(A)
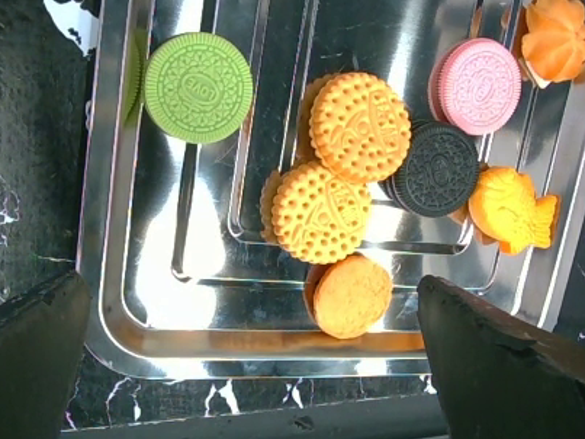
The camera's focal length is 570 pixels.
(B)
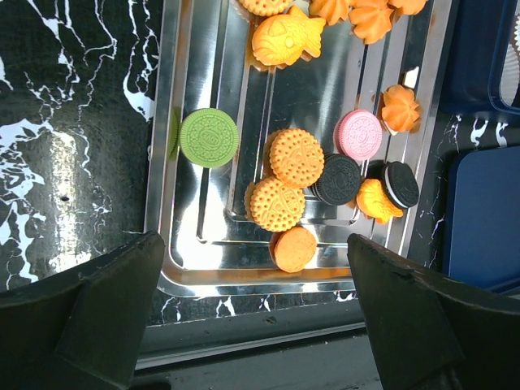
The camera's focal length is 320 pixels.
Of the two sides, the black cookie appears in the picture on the right.
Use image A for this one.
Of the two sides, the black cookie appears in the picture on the right.
